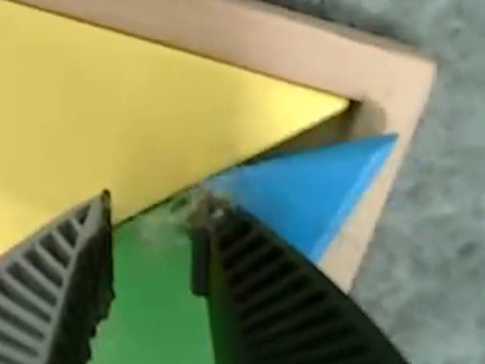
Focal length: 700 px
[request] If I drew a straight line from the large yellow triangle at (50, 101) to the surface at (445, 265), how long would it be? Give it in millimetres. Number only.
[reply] 84
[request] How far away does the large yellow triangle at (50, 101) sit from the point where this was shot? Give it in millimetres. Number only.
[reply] 121
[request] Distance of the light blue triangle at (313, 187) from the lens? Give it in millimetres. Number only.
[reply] 120
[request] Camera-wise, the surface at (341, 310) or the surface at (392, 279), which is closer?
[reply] surface at (341, 310)
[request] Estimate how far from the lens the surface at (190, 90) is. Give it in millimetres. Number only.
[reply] 121
